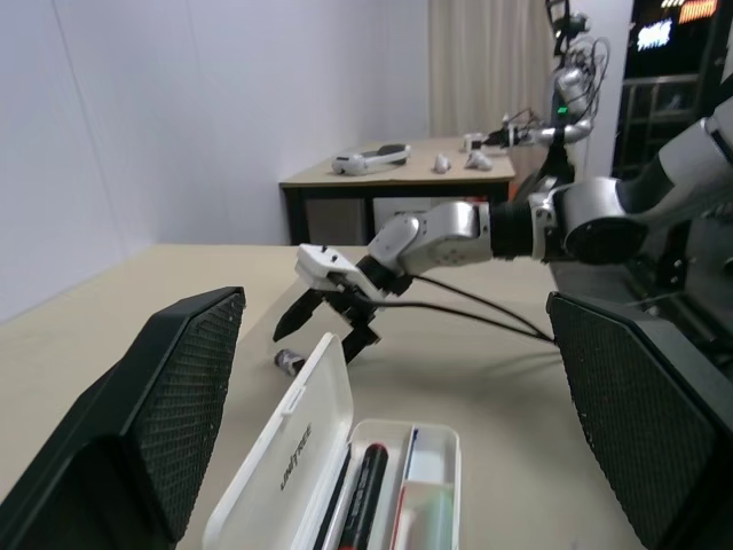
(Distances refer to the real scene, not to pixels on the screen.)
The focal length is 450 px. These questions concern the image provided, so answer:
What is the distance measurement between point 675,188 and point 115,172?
2.909 feet

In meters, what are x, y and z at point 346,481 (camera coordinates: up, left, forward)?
(-0.154, 0.014, 0.338)

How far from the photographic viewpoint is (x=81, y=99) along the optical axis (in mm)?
776

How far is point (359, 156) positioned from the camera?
1490mm

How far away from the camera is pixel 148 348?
68mm

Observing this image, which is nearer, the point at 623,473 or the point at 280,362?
the point at 623,473

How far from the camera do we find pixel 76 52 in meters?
0.758

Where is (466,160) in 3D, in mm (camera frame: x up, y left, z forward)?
(411, -359, 1598)

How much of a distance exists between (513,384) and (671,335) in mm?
376

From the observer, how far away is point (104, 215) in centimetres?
83.9

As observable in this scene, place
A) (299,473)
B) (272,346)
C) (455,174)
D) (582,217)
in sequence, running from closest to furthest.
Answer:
(299,473), (582,217), (272,346), (455,174)

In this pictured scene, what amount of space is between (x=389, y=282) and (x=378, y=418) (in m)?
0.134

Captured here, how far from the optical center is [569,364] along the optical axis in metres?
0.095

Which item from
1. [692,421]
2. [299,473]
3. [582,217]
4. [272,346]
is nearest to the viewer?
[692,421]

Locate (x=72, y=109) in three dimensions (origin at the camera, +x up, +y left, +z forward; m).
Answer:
(0.286, 0.498, 0.762)

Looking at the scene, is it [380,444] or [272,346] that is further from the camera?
[272,346]

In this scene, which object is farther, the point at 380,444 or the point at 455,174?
the point at 455,174

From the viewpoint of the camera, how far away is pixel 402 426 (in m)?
0.386

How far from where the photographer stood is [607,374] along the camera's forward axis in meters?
0.079

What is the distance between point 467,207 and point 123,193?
28.69 inches

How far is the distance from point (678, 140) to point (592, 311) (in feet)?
1.207

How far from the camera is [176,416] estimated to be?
68 millimetres

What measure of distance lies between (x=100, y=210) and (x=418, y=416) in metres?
0.726
